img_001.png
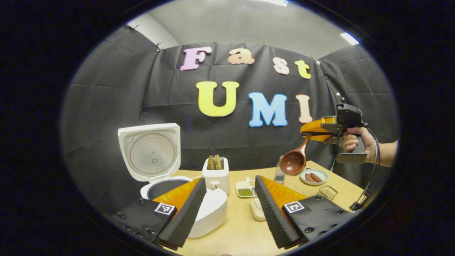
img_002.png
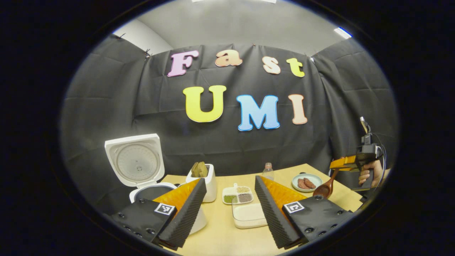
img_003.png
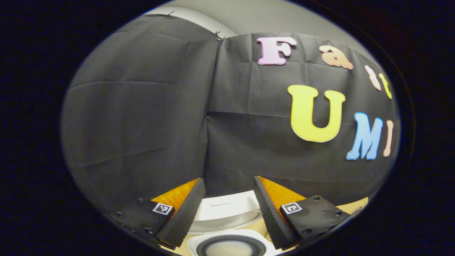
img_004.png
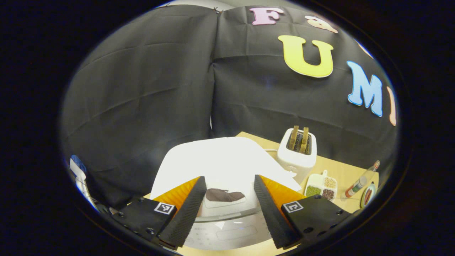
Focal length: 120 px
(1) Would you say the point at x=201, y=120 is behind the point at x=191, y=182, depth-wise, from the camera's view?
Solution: yes
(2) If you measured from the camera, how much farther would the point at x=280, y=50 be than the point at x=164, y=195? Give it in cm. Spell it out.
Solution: thirty-eight centimetres
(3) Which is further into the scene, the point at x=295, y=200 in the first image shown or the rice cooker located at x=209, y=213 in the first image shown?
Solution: the rice cooker located at x=209, y=213 in the first image shown
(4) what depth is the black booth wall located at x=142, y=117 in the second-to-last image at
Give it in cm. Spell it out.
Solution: forty-five centimetres
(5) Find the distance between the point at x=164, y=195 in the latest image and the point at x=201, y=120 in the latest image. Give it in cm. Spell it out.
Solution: eighty centimetres
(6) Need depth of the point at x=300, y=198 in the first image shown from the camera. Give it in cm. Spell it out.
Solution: seven centimetres
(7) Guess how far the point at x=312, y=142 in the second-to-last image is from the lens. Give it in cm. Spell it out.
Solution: forty-nine centimetres
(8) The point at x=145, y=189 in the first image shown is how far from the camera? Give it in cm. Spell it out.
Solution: twenty-nine centimetres
